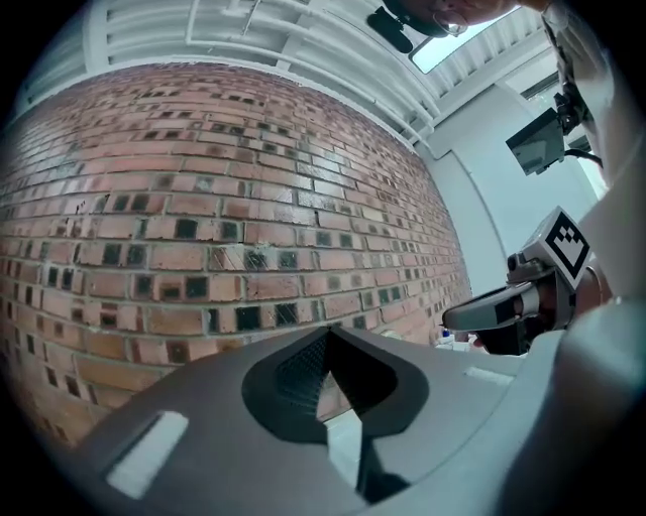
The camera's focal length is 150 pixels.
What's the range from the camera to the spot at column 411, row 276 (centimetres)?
57.8 cm
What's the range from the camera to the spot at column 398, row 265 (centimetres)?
55.0 cm
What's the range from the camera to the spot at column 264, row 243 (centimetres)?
32.7 cm
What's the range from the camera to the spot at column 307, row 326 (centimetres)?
32.4 cm
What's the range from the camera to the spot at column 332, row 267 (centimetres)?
39.8 cm
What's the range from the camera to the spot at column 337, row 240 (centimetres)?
43.3 cm
